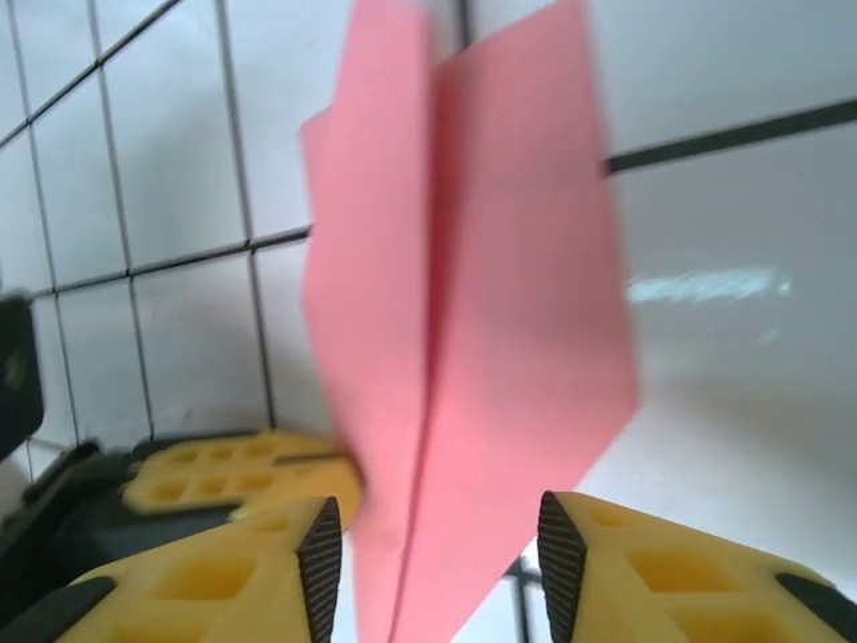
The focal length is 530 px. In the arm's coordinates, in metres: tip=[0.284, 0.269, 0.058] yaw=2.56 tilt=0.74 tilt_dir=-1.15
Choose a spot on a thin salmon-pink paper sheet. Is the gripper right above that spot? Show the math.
Thin salmon-pink paper sheet: at (465, 300)
Where the gripper would land: (555, 451)
Offset right in the image: about -0.025 m
Offset up in the image: about 0.036 m
Image right, in the arm's axes = (cos(yaw), sin(yaw)) = (cos(2.56), sin(2.56)) = (-0.836, 0.549)
Image up, in the arm's axes = (-sin(yaw), cos(yaw)) = (-0.549, -0.836)
Move = offset right * image right + offset up * image up = -0.025 * (-0.836, 0.549) + 0.036 * (-0.549, -0.836) = (0.001, -0.044) m
Target = tip + move = (0.284, 0.269) + (0.001, -0.044) = (0.285, 0.225) m
Distance to move = sqrt(0.001^2 + (-0.044)^2) = 0.044 m
Lined up (within 0.02 m)? 0.044 >= 0.02, so no
